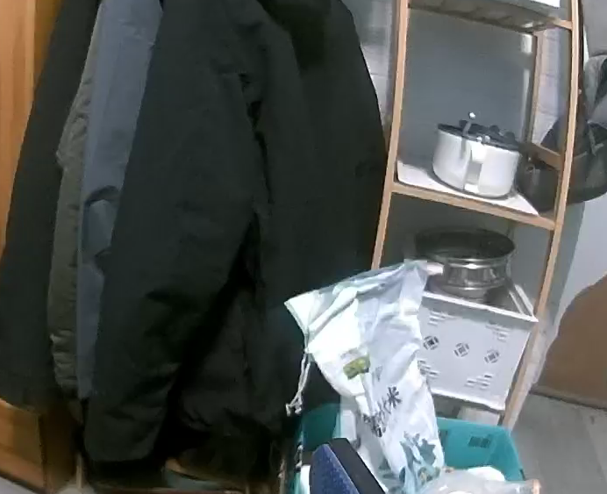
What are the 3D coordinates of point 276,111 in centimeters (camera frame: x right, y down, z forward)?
(-2.8, -16.8, 66.7)

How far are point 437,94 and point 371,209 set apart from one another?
0.330m

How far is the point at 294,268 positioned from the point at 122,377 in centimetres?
25.5

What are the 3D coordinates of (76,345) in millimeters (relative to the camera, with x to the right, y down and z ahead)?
(-300, 131, 669)

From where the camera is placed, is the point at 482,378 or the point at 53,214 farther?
the point at 482,378

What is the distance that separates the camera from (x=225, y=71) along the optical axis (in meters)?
0.633

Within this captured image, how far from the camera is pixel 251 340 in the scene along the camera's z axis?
715 mm

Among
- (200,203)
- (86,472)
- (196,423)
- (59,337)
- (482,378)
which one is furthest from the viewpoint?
(86,472)

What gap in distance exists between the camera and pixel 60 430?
0.894 metres

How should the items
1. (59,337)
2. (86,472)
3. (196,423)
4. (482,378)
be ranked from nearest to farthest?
(59,337) < (196,423) < (482,378) < (86,472)

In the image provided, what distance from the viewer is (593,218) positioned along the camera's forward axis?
1529 millimetres

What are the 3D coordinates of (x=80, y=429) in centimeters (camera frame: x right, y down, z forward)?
(-43.0, 36.2, 95.8)

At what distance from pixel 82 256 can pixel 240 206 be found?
8.26 inches

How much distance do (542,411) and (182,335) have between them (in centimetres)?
140.6

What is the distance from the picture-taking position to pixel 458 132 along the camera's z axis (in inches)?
33.31

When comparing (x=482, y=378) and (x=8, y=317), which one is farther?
(x=482, y=378)

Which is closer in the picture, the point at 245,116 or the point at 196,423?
the point at 245,116

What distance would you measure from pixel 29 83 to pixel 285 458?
0.642 m

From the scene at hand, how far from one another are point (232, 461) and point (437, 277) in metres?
0.520

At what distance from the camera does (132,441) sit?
26.07 inches

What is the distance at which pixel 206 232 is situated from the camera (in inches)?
24.64

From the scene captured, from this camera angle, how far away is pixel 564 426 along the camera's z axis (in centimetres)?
153.8

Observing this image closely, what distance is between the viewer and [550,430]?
4.942 ft
